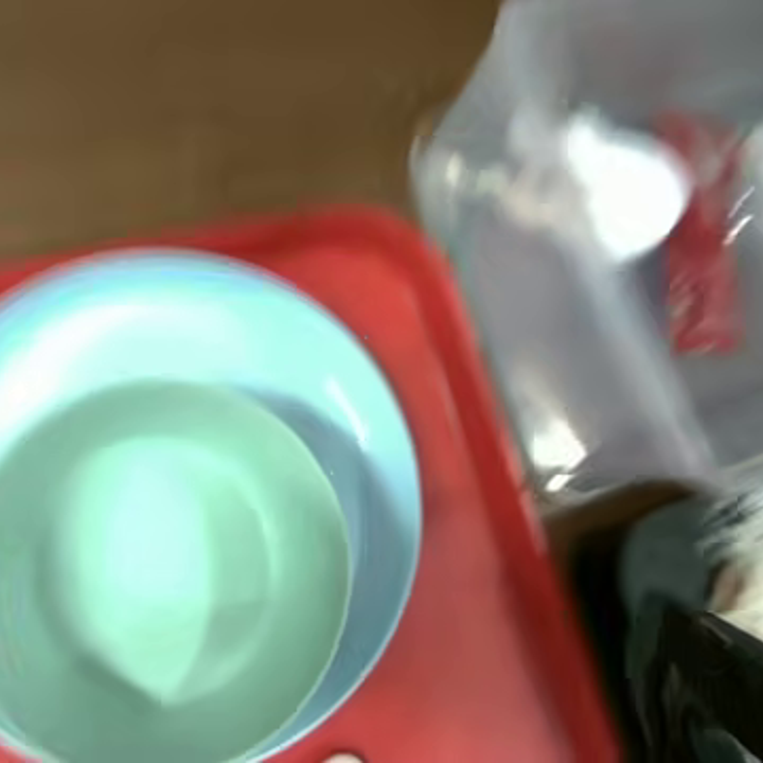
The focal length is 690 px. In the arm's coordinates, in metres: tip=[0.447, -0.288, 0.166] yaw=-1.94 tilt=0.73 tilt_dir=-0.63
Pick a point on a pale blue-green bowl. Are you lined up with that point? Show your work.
Pale blue-green bowl: pixel (149, 528)
Going straight down, the gripper lands at: (191, 581)
Error right in the picture ~ -0.016 m
Error up in the picture ~ 0.019 m
Picture right, in the arm's axes = (cos(yaw), sin(yaw)) = (cos(-1.94), sin(-1.94)) = (-0.361, -0.933)
Picture up, in the arm's axes = (-sin(yaw), cos(yaw)) = (0.933, -0.361)
Move = error right * picture right + error up * picture up = -0.016 * (-0.361, -0.933) + 0.019 * (0.933, -0.361) = (0.024, 0.008) m
Target = tip + move = (0.447, -0.288) + (0.024, 0.008) = (0.471, -0.280) m
Distance to move = sqrt(0.024**2 + 0.008**2) = 0.025 m
Lined up (within 0.02 m)? 0.025 >= 0.02, so no
